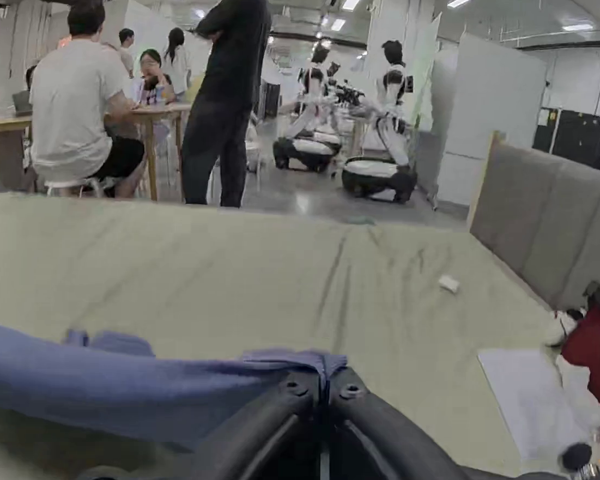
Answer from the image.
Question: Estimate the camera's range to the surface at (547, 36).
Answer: 189.2 in

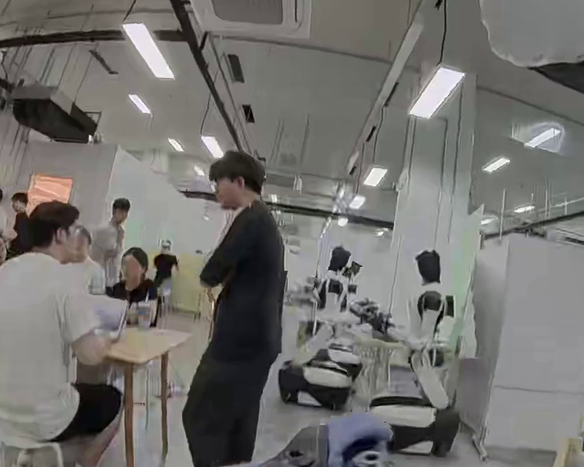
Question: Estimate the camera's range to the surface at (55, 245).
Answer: 51.5 in

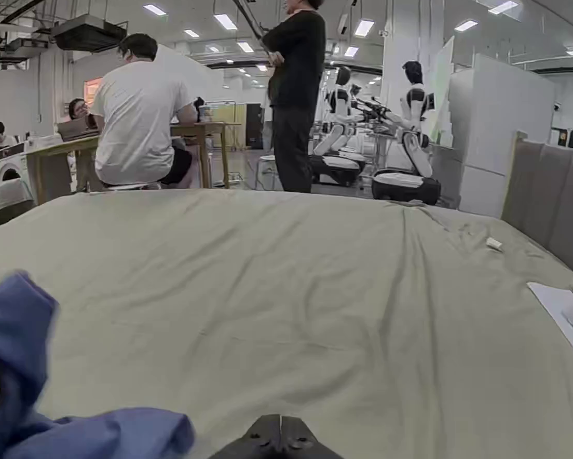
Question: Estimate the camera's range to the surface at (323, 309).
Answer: 15.7 in

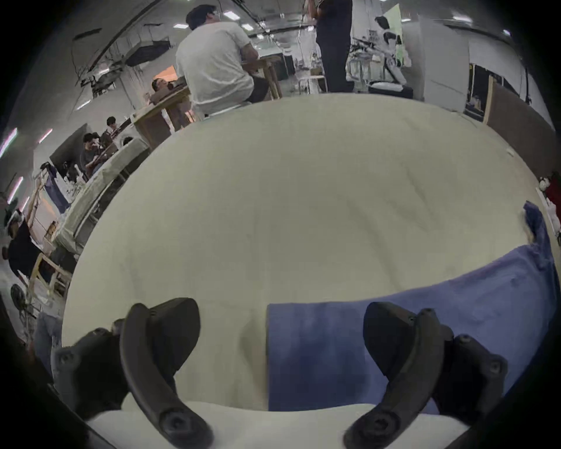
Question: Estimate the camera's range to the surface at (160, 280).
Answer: 6.4 in

